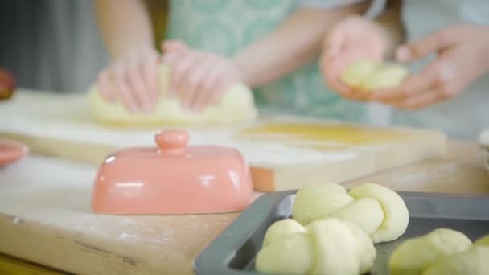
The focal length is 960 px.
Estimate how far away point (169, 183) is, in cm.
98.6
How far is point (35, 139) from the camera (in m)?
1.262
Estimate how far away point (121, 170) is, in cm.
99.0
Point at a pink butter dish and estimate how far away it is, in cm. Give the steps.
Position in the image: (172, 179)
Opposite edges: (95, 182), (249, 176)
Size in pixels = sqrt((249 - 95)^2 + (182 - 176)^2) = 154 px
Real size: about 16.0 cm
Distance = focal length * real size / size in pixels = 960 * 16.0 / 154 = 99.7 cm
